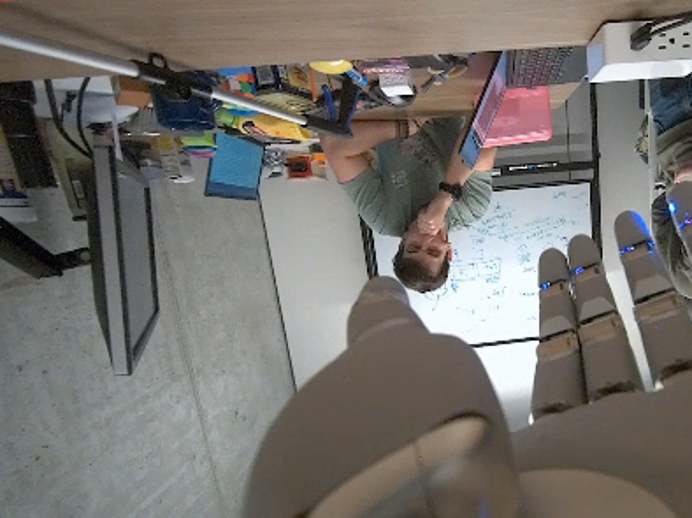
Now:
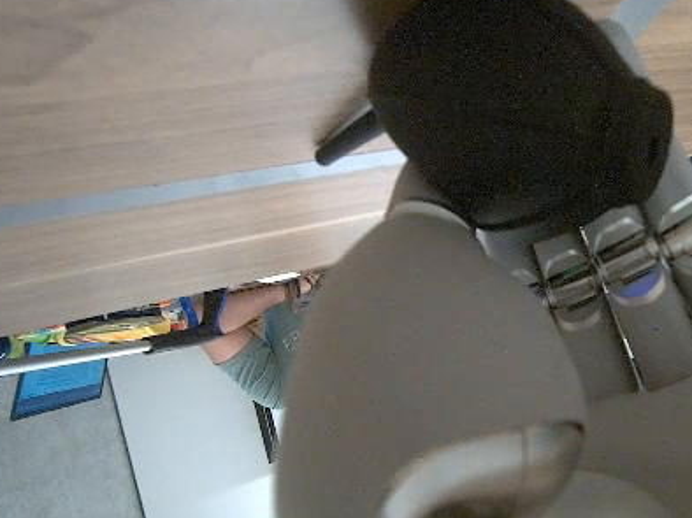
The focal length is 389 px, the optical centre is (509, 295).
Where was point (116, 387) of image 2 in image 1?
[264, 202]
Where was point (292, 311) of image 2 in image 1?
[400, 152]
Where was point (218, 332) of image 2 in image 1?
[349, 131]
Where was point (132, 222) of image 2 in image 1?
out of view
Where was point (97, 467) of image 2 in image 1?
[251, 261]
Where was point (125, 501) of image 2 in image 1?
[269, 292]
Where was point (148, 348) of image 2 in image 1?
[305, 122]
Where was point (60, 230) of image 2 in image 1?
out of view
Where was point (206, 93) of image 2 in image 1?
out of view
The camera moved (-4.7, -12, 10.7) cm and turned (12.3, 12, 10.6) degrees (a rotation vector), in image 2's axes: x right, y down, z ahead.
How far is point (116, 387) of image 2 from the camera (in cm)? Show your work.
Match in image 1: (264, 202)
Lens distortion: small, but non-square pixels can throw off triangulation
Depth ≈ 180.7 cm
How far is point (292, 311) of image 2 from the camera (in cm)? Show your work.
Match in image 1: (400, 152)
Lens distortion: small, but non-square pixels can throw off triangulation
Depth ≈ 119.1 cm
